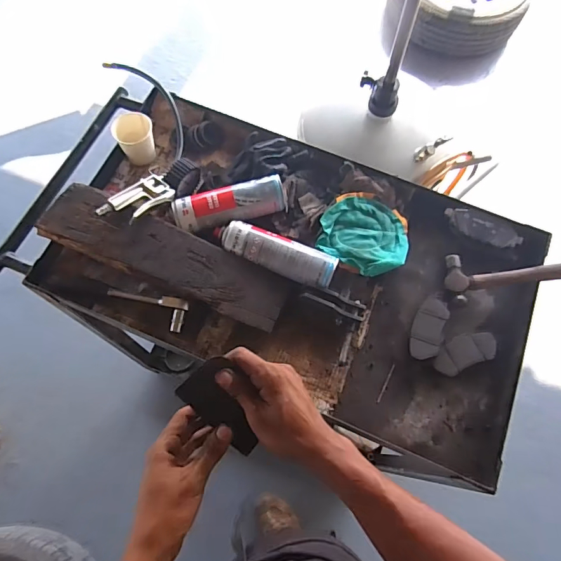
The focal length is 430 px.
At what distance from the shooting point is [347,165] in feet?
2.669

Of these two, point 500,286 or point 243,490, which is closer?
point 500,286

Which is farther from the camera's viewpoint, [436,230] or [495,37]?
[495,37]

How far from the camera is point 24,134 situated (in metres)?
1.918

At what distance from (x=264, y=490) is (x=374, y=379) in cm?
79.5

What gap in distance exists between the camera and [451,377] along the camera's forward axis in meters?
0.714

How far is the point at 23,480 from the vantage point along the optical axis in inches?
53.64

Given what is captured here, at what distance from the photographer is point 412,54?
80.12 inches

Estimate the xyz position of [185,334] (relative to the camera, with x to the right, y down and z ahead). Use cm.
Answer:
(-15.9, 9.1, 72.3)

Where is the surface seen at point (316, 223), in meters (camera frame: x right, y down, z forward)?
(0.067, -0.104, 0.791)

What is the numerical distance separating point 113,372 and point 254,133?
39.26 inches

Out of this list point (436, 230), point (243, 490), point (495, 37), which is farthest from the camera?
point (495, 37)

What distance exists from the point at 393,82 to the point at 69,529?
157.4cm

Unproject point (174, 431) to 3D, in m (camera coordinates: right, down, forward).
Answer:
(-0.116, 0.164, 0.470)

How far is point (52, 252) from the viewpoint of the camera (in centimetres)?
76.1

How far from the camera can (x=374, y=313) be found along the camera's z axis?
76.0 cm

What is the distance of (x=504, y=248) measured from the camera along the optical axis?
0.788m

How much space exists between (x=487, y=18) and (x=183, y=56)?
1414mm

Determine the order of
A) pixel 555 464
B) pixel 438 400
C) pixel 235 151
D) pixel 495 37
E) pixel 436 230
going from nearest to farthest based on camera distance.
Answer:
pixel 438 400 → pixel 436 230 → pixel 235 151 → pixel 555 464 → pixel 495 37

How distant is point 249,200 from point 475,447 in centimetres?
54.6

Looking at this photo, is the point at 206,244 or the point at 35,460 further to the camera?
the point at 35,460

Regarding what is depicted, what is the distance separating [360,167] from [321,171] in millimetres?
76

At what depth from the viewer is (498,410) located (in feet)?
2.276
